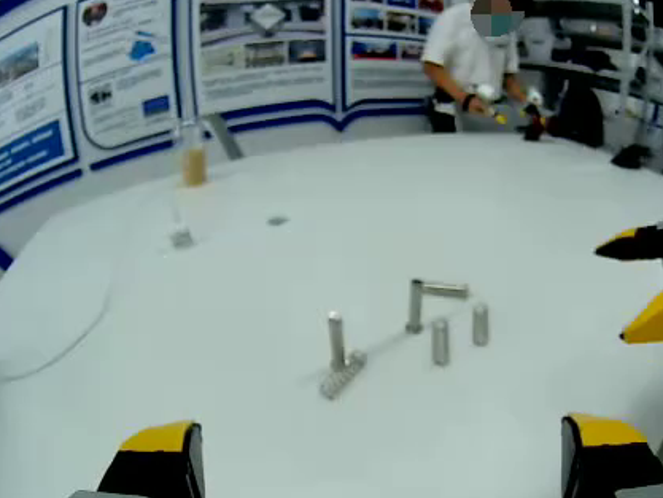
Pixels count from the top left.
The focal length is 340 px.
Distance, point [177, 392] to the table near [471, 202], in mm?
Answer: 589mm
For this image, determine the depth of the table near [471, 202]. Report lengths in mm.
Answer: 619mm
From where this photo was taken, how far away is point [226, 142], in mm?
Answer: 1201mm
